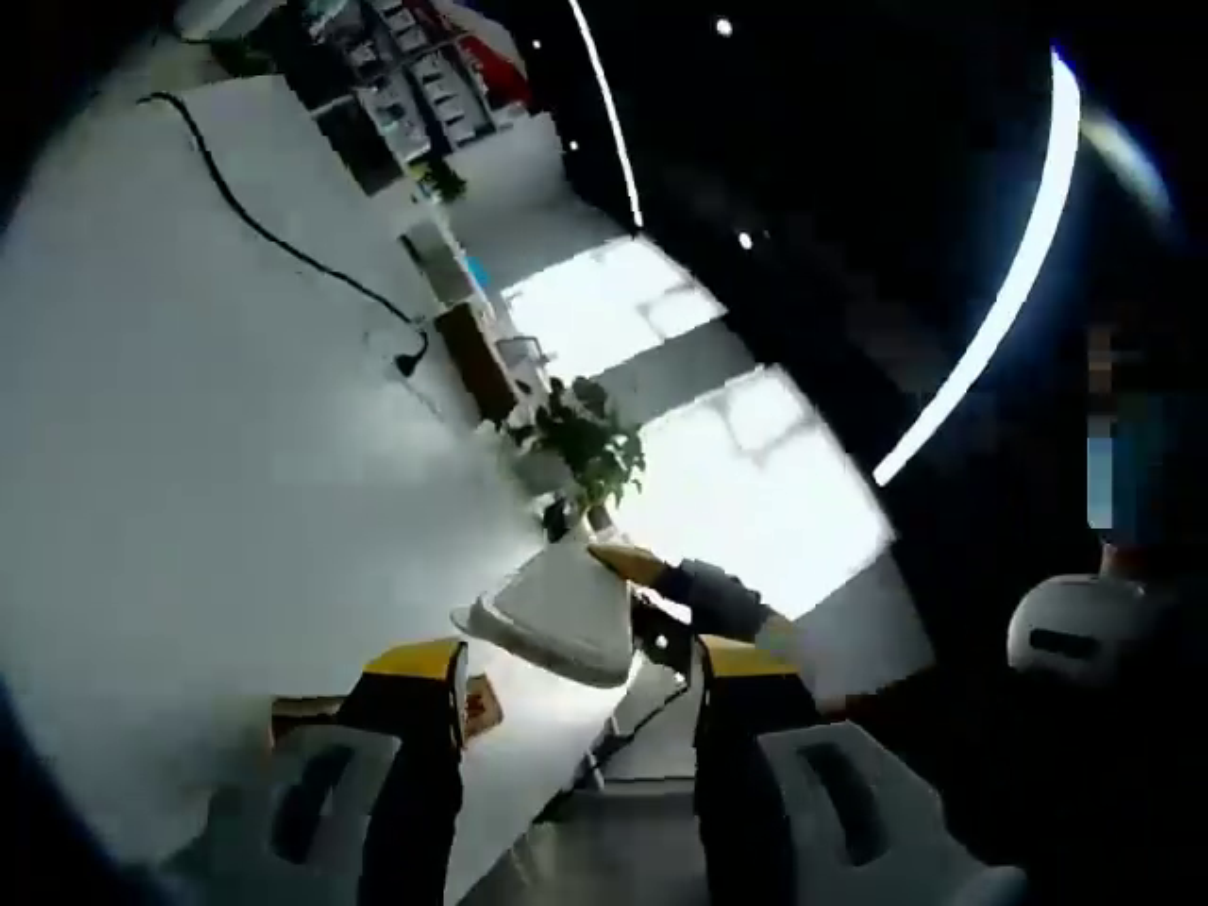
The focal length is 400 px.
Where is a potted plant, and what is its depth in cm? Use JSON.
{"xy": [576, 425], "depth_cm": 108.4}
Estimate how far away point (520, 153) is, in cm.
432.2
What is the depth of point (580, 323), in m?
3.897
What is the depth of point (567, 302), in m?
4.068
